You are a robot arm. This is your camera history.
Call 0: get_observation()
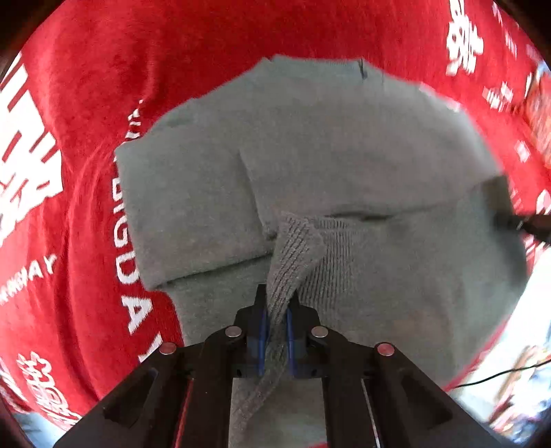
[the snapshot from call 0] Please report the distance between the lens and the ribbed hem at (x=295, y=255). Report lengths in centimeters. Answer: 12.2
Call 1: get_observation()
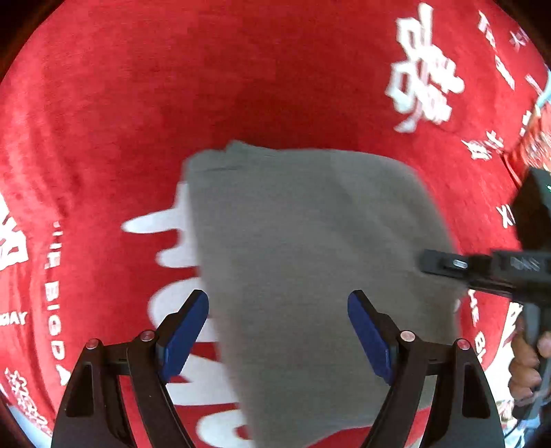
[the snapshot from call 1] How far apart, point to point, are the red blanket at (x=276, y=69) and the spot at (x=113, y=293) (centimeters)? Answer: 30.5
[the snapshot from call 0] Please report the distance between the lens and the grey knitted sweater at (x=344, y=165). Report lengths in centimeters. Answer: 18.4
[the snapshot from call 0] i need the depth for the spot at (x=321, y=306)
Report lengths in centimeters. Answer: 13.9
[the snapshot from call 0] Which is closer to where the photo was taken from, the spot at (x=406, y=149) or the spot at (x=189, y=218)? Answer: spot at (x=189, y=218)
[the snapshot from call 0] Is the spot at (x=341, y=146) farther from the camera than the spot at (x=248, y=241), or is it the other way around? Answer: spot at (x=341, y=146)
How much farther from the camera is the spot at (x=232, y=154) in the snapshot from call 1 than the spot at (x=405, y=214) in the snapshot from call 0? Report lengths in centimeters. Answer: 5.6
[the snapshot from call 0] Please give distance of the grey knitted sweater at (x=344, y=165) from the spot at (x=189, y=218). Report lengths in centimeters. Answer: 14.6
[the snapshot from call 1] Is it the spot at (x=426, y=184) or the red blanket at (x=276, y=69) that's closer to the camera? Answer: red blanket at (x=276, y=69)
